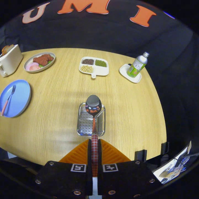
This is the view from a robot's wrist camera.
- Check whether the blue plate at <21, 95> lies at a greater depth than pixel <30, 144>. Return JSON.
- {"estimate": true}
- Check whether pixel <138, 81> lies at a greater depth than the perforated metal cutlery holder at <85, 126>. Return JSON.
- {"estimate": true}
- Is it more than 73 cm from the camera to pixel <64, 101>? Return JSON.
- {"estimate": false}
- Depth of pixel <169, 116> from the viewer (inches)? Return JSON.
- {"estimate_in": 18.1}
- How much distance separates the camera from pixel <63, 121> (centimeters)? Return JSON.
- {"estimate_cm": 30.2}
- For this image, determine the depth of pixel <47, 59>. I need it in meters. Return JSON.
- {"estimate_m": 0.397}
